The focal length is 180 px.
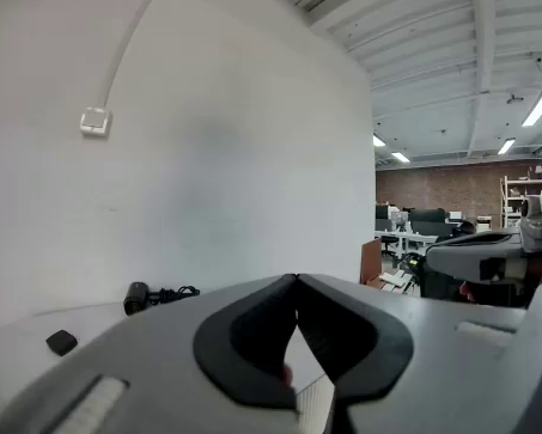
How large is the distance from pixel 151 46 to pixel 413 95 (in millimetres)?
2888

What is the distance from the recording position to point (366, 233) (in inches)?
58.86

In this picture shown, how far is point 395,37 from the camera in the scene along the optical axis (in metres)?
0.899

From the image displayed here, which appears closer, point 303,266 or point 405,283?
point 303,266

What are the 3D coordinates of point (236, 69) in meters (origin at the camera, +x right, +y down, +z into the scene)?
(-0.181, -0.664, 0.663)

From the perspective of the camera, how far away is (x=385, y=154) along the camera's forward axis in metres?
4.224

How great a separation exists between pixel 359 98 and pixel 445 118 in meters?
2.454

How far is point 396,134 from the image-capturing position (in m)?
3.140

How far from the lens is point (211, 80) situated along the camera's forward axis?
612 millimetres

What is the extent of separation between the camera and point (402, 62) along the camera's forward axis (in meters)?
1.173

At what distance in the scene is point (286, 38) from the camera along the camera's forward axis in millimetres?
791

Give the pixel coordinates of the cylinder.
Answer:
[134,298]

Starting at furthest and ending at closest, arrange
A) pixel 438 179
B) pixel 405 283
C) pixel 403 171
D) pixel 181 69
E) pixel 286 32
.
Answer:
pixel 403 171
pixel 438 179
pixel 405 283
pixel 286 32
pixel 181 69

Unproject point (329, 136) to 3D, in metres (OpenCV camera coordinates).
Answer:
(0.392, -0.540, 1.092)

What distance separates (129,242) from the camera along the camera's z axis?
1.773 feet

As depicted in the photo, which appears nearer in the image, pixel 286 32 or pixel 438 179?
pixel 286 32

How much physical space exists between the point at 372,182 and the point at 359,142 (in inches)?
16.82

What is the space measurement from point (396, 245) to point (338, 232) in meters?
3.073
